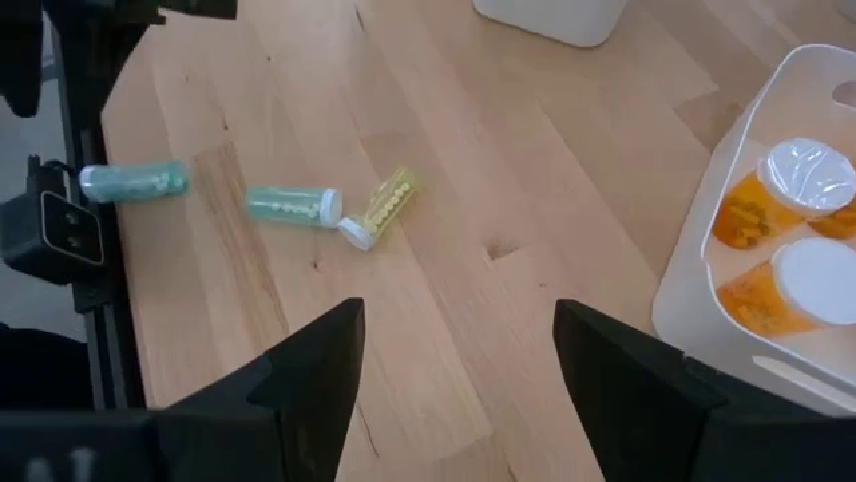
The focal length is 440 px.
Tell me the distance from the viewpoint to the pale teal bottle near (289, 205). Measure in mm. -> 295 millimeters.
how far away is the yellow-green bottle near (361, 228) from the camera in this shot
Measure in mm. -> 282 millimeters.
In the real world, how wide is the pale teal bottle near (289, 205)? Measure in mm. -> 23 millimeters.
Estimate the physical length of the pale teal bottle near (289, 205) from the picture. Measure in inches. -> 2.6 inches.
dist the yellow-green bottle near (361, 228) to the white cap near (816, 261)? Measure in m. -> 0.249 meters.
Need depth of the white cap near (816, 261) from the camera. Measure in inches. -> 8.6 inches.
